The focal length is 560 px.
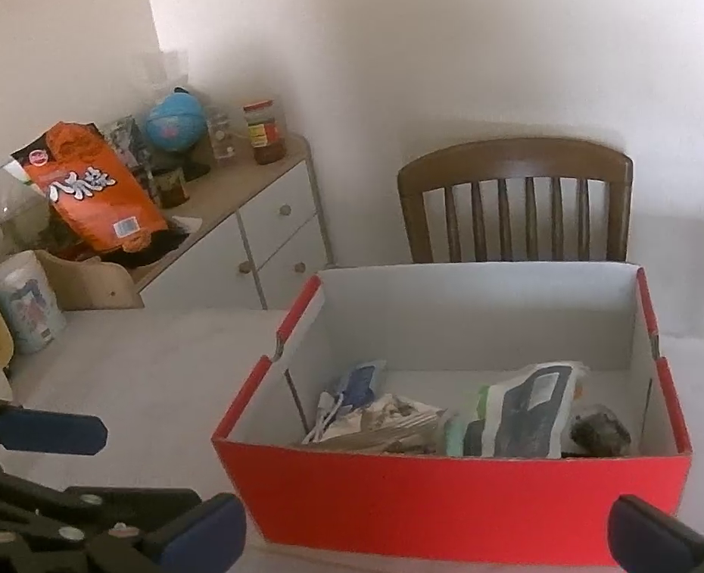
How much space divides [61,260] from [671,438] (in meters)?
0.845

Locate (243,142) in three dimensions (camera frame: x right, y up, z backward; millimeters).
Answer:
(-262, 345, -1300)

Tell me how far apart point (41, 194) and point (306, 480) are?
31.66 inches

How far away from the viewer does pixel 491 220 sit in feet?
3.728

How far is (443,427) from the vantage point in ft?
1.264

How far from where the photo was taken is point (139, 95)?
1.226 meters

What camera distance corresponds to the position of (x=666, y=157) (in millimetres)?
980

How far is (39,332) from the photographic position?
29.33 inches

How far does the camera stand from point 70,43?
1014 millimetres

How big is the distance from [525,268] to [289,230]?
0.809 metres

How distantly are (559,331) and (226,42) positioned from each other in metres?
1.067

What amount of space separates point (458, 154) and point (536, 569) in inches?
33.73

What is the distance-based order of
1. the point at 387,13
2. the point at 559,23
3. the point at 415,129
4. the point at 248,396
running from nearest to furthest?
the point at 248,396, the point at 559,23, the point at 387,13, the point at 415,129

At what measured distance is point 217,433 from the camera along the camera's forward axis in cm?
33.8

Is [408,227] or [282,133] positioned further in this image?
[282,133]

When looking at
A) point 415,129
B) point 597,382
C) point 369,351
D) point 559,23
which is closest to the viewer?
point 597,382

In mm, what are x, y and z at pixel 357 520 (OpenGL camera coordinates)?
(1, -146, -335)

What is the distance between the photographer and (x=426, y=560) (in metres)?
0.343

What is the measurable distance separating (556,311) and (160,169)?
890mm

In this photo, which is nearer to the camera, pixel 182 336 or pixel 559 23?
pixel 182 336

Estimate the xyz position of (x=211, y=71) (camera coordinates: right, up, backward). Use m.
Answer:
(-0.342, 0.515, -1.252)

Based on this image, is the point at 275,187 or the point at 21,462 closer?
the point at 21,462

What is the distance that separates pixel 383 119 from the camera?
1.175 m
